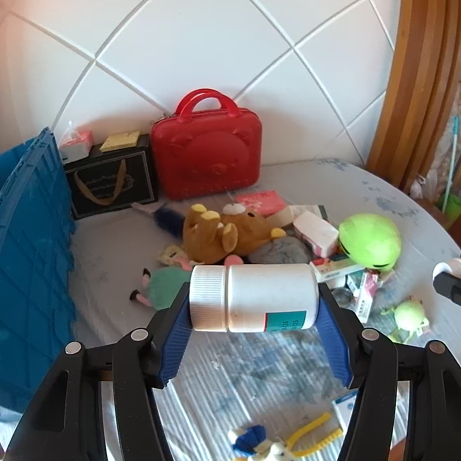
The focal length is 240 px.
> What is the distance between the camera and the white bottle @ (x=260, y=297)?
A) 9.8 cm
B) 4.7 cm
A
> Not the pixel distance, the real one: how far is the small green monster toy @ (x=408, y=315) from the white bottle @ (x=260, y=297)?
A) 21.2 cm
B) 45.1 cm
B
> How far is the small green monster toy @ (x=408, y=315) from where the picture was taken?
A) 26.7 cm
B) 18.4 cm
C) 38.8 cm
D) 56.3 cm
C
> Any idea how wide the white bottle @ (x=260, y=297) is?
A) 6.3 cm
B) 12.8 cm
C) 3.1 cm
C
